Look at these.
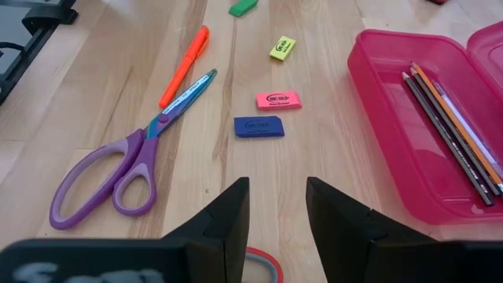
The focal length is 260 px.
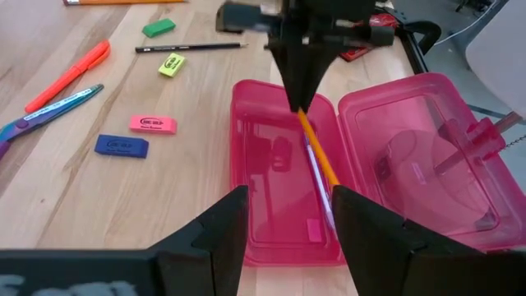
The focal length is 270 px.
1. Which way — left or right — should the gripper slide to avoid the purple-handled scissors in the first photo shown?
Right
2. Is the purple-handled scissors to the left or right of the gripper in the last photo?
Left
